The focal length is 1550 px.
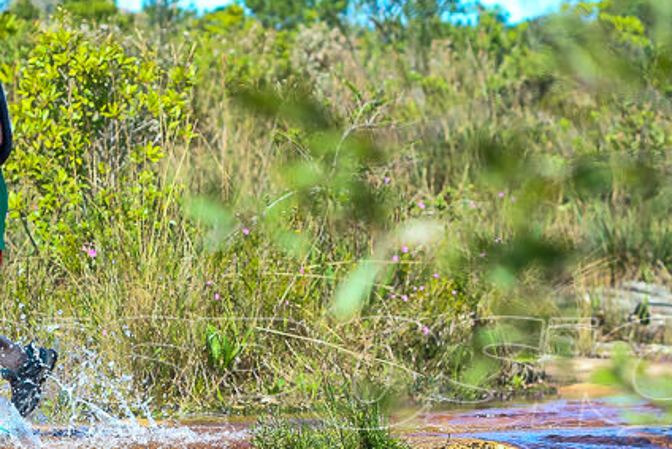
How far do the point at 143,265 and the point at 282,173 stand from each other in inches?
273

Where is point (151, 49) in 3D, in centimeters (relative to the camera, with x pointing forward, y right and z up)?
(1167, -138, 130)

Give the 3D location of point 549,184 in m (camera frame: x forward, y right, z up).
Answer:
(1.93, 0.26, 0.05)

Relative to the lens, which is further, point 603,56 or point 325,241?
point 325,241

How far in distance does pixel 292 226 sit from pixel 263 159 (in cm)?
229

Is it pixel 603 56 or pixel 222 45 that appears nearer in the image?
pixel 603 56

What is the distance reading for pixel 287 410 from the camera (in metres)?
7.41

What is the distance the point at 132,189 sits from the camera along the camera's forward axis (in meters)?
9.35

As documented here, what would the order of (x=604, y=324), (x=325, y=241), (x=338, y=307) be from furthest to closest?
(x=604, y=324) → (x=325, y=241) → (x=338, y=307)

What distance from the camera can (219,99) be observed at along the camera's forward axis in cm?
1193

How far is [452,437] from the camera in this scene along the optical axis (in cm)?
716

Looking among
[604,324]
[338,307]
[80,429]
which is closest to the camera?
[338,307]

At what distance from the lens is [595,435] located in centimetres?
798

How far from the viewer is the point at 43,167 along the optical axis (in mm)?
9651

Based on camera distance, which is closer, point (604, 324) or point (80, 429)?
point (80, 429)

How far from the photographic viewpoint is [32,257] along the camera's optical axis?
9.47m

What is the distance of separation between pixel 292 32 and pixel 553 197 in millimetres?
15072

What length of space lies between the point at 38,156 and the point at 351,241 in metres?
2.03

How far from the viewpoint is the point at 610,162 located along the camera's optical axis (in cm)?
200

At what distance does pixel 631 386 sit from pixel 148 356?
6844mm

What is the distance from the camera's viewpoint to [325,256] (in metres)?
9.31

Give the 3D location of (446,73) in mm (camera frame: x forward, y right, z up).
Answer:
(15727, 1106, 1509)

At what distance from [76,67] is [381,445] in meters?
4.22
